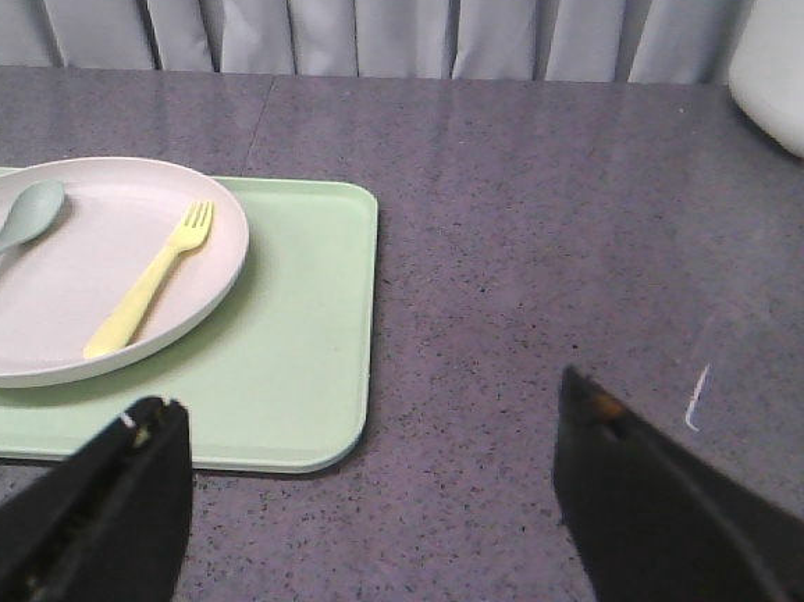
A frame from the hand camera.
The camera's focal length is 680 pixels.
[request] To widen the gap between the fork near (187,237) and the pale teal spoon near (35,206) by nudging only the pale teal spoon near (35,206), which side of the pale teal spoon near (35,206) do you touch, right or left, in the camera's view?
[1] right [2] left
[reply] [1]
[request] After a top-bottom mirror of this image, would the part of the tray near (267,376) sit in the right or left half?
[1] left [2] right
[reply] [1]
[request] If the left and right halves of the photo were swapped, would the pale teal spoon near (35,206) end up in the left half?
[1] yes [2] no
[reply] [2]
